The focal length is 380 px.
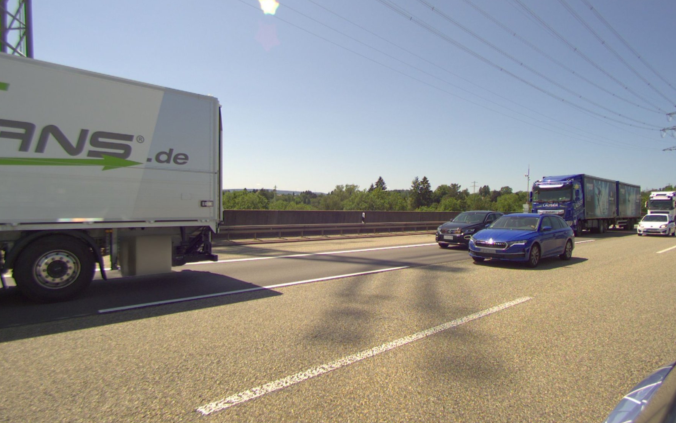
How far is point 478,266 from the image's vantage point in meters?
10.2

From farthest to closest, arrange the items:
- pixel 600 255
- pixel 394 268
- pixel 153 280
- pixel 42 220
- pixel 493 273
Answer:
pixel 600 255
pixel 394 268
pixel 493 273
pixel 153 280
pixel 42 220

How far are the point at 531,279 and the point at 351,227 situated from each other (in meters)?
12.9

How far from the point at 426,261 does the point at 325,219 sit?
34.4 ft

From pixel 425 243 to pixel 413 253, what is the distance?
4.30 m

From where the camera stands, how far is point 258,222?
59.8ft

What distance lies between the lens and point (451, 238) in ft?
49.9

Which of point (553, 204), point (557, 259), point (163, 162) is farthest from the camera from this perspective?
point (553, 204)

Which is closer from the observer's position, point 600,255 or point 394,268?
point 394,268

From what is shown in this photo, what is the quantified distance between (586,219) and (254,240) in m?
22.3

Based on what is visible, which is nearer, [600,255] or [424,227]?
[600,255]

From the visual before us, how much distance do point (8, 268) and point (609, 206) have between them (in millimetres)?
33786

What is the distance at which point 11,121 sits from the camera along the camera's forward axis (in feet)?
17.9

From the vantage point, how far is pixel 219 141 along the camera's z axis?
25.0 ft

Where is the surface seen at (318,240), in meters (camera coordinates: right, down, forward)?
(-0.96, 1.37, 18.47)

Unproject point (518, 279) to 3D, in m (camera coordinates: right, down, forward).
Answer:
(3.95, 1.44, 8.34)

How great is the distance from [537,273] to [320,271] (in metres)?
5.27

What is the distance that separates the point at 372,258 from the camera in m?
11.8

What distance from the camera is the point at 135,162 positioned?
6610 millimetres

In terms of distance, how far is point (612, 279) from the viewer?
28.4 feet

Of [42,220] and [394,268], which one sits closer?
[42,220]

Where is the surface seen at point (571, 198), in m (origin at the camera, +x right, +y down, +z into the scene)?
(14.50, -0.75, 23.70)

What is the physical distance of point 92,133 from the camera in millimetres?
6145
